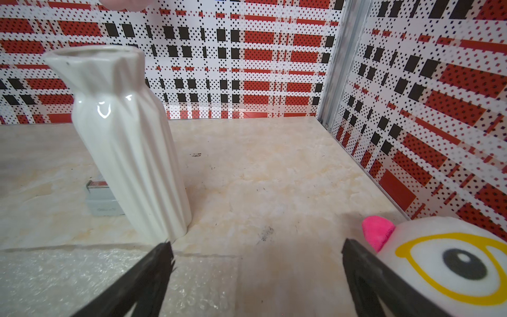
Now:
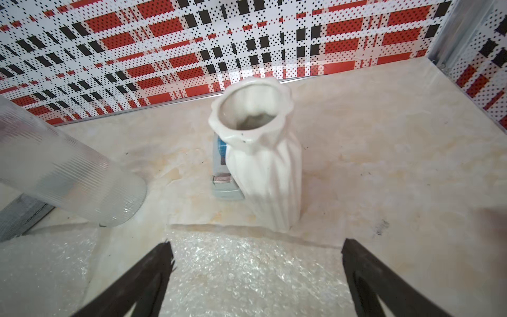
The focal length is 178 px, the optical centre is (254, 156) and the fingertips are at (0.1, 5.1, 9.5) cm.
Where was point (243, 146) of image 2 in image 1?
[71, 74]
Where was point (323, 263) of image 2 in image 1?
[200, 273]
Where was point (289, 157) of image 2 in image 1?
[138, 111]
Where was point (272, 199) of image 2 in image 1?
[124, 165]
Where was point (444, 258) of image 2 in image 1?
[314, 255]
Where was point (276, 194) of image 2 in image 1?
[128, 157]
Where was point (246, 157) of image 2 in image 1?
[85, 99]
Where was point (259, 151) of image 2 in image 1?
[99, 92]
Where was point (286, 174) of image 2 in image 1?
[135, 128]
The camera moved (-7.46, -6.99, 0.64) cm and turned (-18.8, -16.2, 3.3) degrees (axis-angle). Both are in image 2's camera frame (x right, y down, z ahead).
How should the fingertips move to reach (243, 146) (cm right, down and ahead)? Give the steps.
Match in image 1: (71, 74)
Lens distortion: small
Without the rotation = (71, 74) rotated by (18.8, 16.2, -3.3) degrees = (125, 29)
Disparity in x = 125 − 243 = -118 px
Pixels from centre = 125 − 254 = -129 px
Depth = (focal length × move right − pixels from centre × move ahead) ÷ disparity = (178 × (-7.46) − (-129) × 0.64) ÷ (-118) = (-1327.88 − (-82.56)) ÷ (-118) = -1245.32 ÷ (-118) = 10.6 cm
Right of the camera = (x − centre x) × depth ÷ focal length = (243 − 254) × 10.6 ÷ 178 = -0.7 cm
Down from the camera = (y − centre y) × depth ÷ focal length = (146 − 156) × 10.6 ÷ 178 = -0.6 cm
Offset = (right, down, depth) − fingertips = (-0.7, -0.6, 10.6) − (0.1, 5.1, 9.5) = (-0.8, -5.7, 1.1) cm
Between the fingers? no
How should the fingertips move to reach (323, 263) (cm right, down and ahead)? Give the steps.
Match in image 1: (200, 273)
Lens distortion: small
Without the rotation = (200, 273) rotated by (18.8, 16.2, -3.3) degrees = (260, 200)
Disparity in x = 260 − 323 = -63 px
Pixels from centre = 260 − 254 = 6 px
Depth = (focal length × move right − pixels from centre × move ahead) ÷ disparity = (178 × (-7.46) − 6 × 0.64) ÷ (-63) = (-1327.88 − 3.84) ÷ (-63) = -1331.72 ÷ (-63) = 21.1 cm
Right of the camera ≈ 8.2 cm
Down from the camera ≈ 11.9 cm
Offset = (right, down, depth) − fingertips = (8.2, 11.9, 21.1) − (0.1, 5.1, 9.5) = (8.1, 6.8, 11.6) cm
Between the fingers? no
